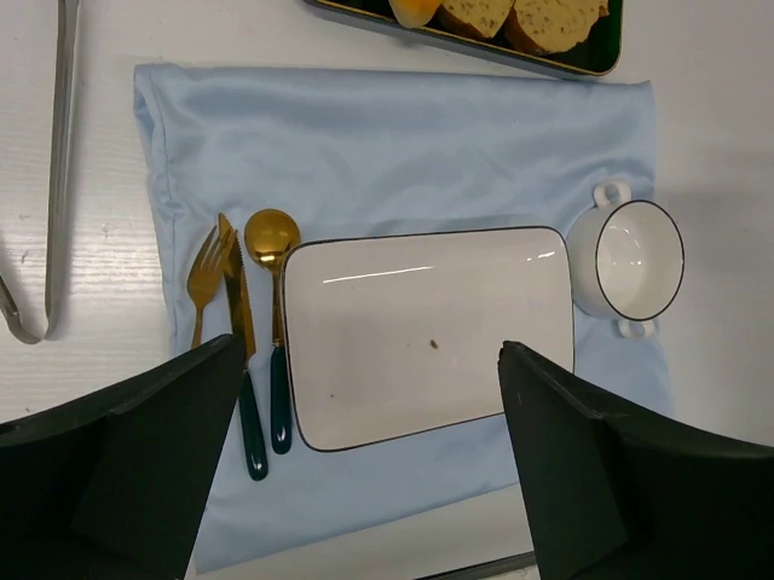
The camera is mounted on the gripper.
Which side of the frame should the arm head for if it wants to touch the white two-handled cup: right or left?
right
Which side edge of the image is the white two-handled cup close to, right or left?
right
